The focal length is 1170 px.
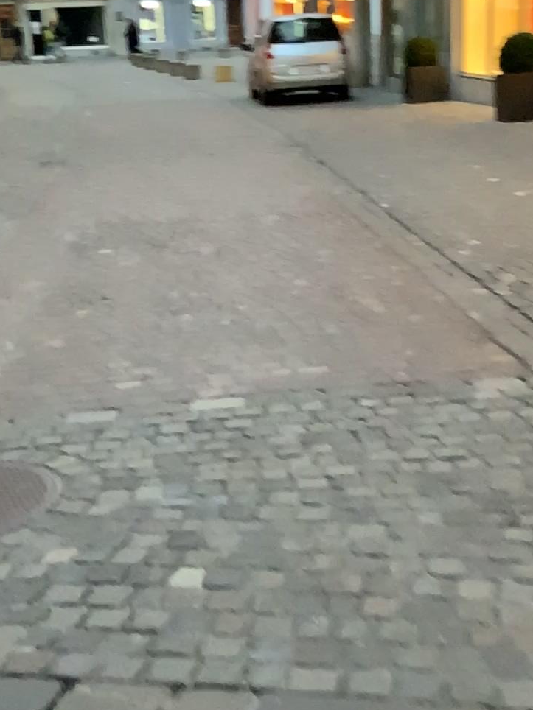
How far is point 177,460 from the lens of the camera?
3.65m

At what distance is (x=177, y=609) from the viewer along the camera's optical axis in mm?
2689

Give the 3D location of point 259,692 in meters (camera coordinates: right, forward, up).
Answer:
(-0.01, 2.32, -0.68)

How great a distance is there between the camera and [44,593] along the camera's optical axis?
2.82m

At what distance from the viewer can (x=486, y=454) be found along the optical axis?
352 cm

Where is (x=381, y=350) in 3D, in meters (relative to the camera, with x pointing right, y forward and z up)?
(0.45, 4.62, 0.02)

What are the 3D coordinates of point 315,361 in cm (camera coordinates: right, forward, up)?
(19, 453, -2)

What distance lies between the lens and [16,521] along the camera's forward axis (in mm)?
3276

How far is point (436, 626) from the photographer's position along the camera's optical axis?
253 centimetres

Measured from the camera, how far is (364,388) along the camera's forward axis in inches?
166

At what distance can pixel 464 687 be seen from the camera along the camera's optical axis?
2.29m

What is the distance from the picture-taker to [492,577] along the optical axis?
275 cm
